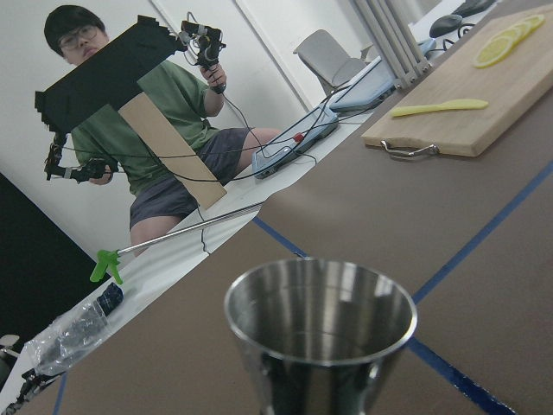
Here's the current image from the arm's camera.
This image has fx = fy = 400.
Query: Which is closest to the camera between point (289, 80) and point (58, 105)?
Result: point (58, 105)
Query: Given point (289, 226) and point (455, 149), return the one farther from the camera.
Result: point (289, 226)
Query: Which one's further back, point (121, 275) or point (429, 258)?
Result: point (121, 275)
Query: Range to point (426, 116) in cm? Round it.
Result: 57 centimetres
